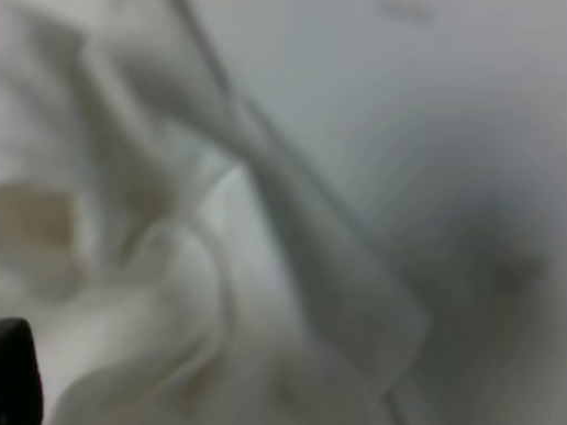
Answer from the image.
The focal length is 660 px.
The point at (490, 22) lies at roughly 34 cm from the camera.
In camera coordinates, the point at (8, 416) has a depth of 9 cm.
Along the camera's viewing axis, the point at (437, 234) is 32 cm out.
